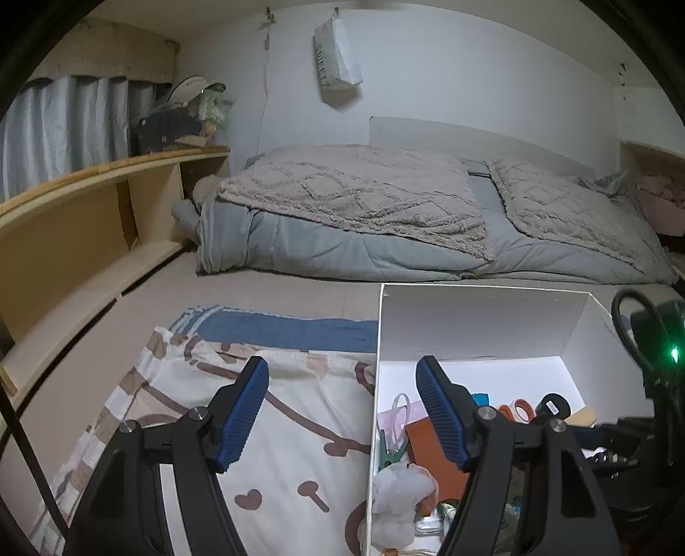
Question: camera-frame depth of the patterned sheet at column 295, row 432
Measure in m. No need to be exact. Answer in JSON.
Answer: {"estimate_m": 0.25}

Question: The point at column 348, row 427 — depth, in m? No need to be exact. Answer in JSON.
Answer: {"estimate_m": 0.25}

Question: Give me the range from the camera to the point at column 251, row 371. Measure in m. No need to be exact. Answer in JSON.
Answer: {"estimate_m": 0.10}

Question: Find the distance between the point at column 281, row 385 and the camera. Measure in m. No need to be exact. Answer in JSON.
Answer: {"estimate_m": 0.30}

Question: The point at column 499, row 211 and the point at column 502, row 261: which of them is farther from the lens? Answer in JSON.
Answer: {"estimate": "point at column 499, row 211"}

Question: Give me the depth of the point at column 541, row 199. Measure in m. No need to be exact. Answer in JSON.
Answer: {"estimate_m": 0.58}

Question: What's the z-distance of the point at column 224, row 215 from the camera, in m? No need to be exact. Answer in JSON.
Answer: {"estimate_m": 0.54}

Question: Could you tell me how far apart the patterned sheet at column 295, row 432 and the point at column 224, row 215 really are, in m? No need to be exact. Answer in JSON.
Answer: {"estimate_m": 0.49}

